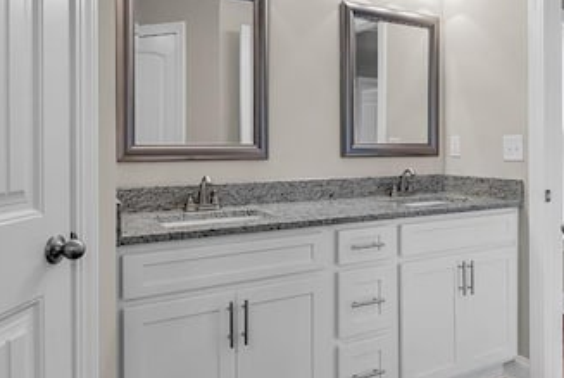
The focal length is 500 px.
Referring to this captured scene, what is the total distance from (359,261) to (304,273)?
0.25m

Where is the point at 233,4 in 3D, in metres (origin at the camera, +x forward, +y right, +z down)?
(2.29, -0.21, -0.85)

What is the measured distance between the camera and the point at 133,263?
1675mm

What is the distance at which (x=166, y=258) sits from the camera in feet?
5.62

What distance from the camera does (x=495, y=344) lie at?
7.69 ft

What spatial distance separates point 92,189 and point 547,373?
215 cm

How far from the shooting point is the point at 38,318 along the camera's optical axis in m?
1.17

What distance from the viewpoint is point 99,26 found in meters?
1.35

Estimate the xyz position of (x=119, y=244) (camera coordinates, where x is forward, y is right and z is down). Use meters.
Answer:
(1.65, -0.48, 0.16)

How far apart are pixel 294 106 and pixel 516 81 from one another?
3.65ft

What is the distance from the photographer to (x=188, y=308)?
175cm

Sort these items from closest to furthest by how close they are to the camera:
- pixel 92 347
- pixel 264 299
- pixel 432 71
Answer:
1. pixel 92 347
2. pixel 264 299
3. pixel 432 71

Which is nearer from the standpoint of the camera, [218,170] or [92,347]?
[92,347]

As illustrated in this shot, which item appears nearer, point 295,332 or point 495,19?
point 295,332

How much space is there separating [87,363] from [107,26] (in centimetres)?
86

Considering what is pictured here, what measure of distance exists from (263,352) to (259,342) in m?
0.04

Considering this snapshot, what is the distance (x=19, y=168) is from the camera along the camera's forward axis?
1.08m

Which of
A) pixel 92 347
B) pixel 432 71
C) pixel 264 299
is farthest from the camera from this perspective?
pixel 432 71

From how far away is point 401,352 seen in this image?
2.13 metres

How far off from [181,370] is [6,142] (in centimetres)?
102

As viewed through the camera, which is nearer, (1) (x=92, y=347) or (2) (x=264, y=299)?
(1) (x=92, y=347)

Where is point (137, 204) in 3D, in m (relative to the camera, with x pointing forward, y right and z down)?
(2.18, -0.57, 0.05)

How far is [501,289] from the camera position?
92.6 inches
